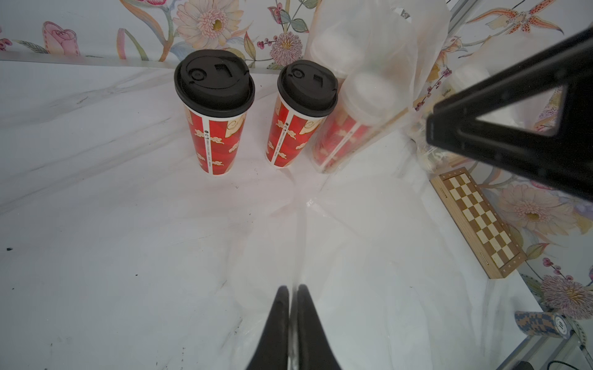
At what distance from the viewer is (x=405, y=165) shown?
21.42 inches

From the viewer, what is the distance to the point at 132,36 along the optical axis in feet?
1.345

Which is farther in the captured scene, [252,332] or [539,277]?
[539,277]

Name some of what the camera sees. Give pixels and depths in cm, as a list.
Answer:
- wooden chessboard [477, 221]: 49.7 cm
- loose plastic carrier bag [321, 240]: 38.1 cm

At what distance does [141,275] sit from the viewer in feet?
0.914

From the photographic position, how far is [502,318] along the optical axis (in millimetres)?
435

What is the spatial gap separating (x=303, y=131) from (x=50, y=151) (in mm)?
375

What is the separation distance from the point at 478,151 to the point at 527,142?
0.021 m

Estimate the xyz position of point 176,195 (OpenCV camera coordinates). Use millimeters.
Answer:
(-190, 23, 336)

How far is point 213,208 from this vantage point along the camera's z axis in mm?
345

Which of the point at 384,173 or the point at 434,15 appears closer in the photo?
the point at 434,15

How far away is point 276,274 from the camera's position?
1.092 feet

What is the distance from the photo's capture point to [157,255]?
293mm

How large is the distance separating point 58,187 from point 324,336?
1.344 feet

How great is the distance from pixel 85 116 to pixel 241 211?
29.7 cm

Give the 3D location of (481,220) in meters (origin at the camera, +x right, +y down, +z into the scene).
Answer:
(0.457, 0.091, 0.503)

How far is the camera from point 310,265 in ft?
1.166

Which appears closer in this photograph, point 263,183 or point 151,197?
point 151,197
